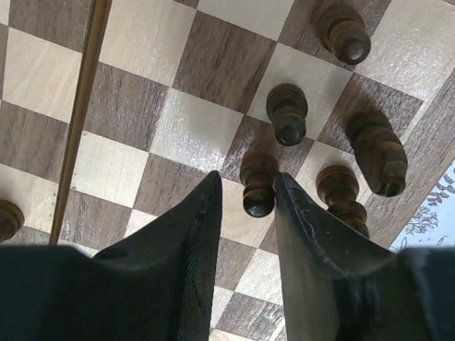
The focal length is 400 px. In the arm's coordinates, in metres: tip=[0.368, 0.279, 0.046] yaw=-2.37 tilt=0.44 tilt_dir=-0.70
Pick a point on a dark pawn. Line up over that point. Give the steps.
Dark pawn: pixel (286, 101)
Where the gripper would land: (248, 180)
Gap right in the picture ≈ 0.012 m
Gap up in the picture ≈ 0.030 m
Picture right, in the arm's axes = (cos(yaw), sin(yaw)) = (cos(-2.37), sin(-2.37)) = (-0.717, -0.697)
Picture up, in the arm's axes = (-sin(yaw), cos(yaw)) = (0.697, -0.717)
Move = gap right × picture right + gap up × picture up = 0.012 × (-0.717, -0.697) + 0.030 × (0.697, -0.717) = (0.012, -0.030) m
Goal = tip + move = (0.368, 0.279) + (0.012, -0.030) = (0.380, 0.249) m
Length of the move = √(0.012² + (-0.030)²) = 0.032 m
Already lined up (within 0.02 m)? 0.032 ≥ 0.02, so no
